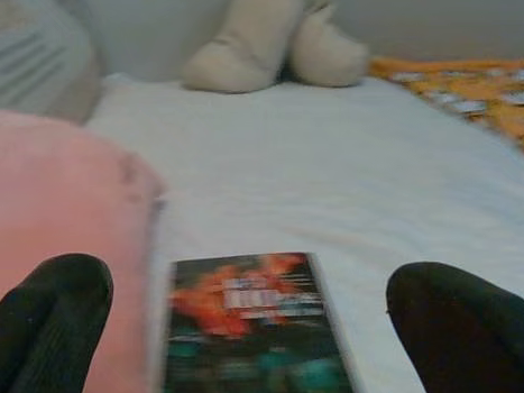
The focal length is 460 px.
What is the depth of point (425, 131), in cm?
86.5
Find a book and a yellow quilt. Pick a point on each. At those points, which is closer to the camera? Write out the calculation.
Book: at (256, 374), depth ≈ 35.2 cm
Yellow quilt: at (521, 99), depth ≈ 101.6 cm
Comparison: 35.2 < 101.6
Closer: book
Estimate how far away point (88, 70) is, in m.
0.976
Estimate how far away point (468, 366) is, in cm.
7.6
